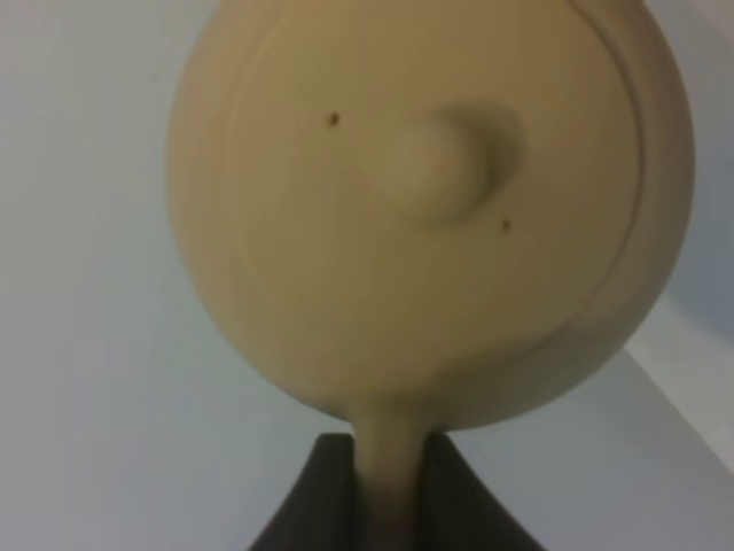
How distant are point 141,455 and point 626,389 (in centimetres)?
20.8

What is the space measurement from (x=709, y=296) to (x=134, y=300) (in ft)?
0.736

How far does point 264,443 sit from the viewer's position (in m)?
0.303

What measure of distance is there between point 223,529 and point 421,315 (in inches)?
9.54

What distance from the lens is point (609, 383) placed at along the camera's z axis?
0.915 ft

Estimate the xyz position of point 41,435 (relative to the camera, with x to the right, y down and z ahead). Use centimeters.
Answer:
(-14.4, 7.3, 31.4)

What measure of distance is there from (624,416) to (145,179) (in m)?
0.221

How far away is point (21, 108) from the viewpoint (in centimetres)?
30.3

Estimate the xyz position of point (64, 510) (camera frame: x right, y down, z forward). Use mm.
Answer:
(-138, 109, 322)

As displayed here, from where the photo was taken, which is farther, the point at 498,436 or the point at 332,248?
the point at 498,436

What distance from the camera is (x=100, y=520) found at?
1.049ft

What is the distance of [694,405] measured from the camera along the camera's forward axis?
0.253 m

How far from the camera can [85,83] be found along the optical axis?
299 mm

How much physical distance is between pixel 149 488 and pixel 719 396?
0.773 ft

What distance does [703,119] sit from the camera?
0.177 m

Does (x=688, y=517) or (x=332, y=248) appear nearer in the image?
(x=332, y=248)

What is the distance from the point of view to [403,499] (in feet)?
0.326

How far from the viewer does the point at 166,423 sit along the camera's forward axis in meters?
0.309

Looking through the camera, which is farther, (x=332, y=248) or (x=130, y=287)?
(x=130, y=287)

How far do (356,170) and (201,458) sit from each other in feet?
0.791

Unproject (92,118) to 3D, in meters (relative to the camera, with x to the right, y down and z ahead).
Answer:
(-0.117, -0.066, 0.300)
